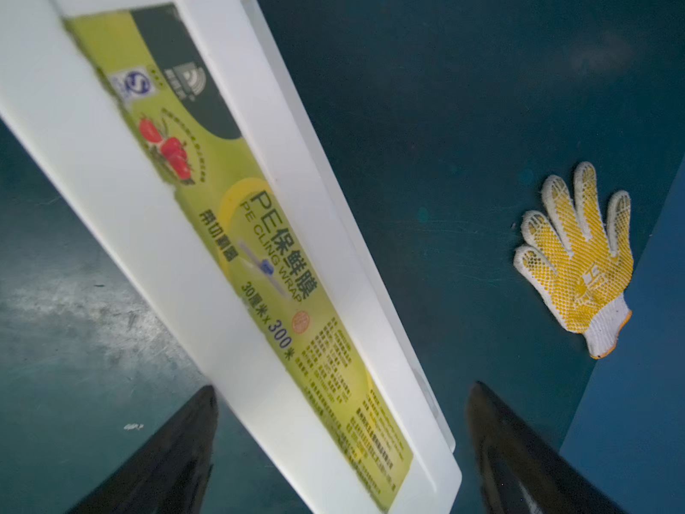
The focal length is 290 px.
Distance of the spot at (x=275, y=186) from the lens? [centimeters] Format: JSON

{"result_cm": 10.8}

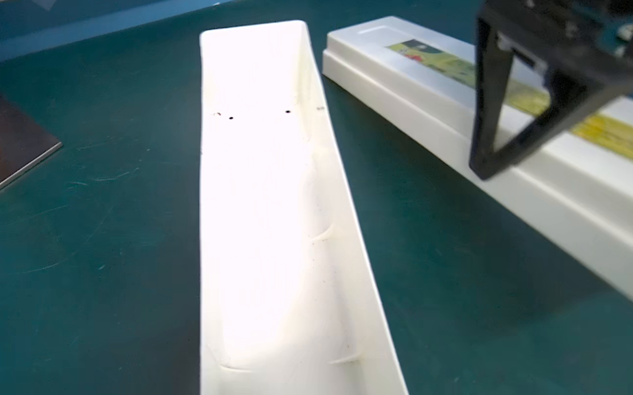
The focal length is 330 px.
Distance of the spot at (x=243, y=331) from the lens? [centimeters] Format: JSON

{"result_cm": 19.9}

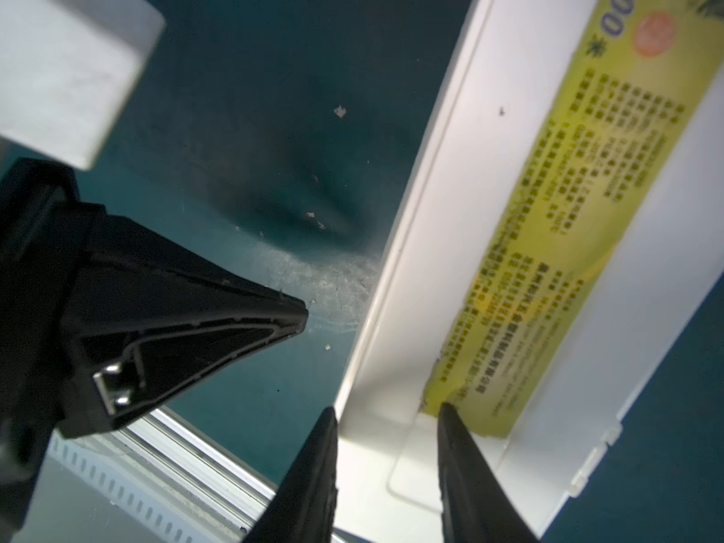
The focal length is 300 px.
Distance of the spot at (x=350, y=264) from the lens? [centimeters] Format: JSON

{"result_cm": 19.2}

